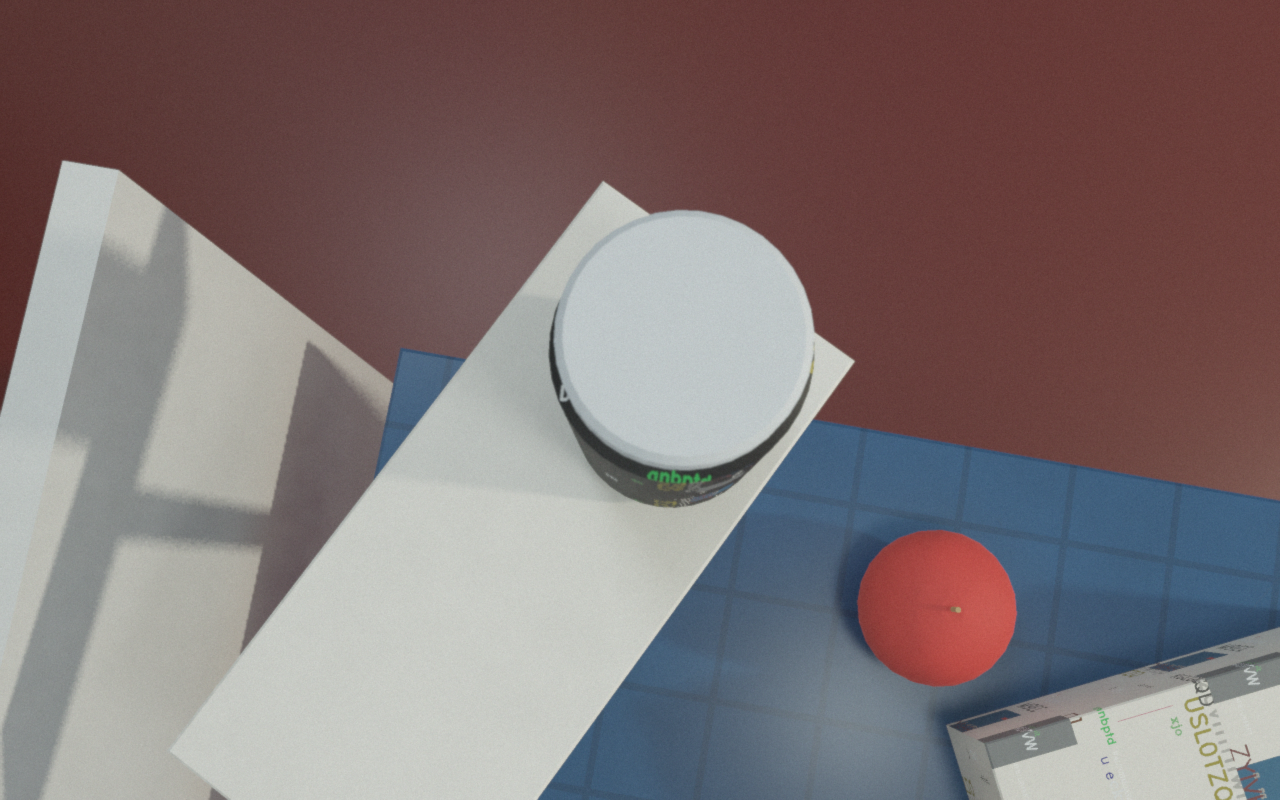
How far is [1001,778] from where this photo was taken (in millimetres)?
581

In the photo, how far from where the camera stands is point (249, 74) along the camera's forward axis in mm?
1401

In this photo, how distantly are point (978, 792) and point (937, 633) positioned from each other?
90 mm

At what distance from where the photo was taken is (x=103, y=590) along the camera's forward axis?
49.8 cm

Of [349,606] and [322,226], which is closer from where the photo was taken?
[349,606]

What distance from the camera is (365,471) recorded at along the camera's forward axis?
906 millimetres

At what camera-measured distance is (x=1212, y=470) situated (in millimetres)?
1342

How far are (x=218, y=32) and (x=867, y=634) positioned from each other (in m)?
1.10

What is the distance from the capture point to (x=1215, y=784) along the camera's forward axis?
580 mm

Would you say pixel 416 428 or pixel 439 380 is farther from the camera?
pixel 439 380

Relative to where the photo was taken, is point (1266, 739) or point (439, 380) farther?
point (439, 380)

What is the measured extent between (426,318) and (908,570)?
2.794 feet

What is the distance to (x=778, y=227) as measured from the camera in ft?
4.52

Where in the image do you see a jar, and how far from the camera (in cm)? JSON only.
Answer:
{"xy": [681, 355], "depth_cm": 29.2}

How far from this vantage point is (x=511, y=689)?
41.6 centimetres

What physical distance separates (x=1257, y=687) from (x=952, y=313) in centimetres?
81.1

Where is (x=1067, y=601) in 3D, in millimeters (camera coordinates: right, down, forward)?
(220, 104, 665)

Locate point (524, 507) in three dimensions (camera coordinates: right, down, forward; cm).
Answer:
(-3.8, 3.5, 42.4)
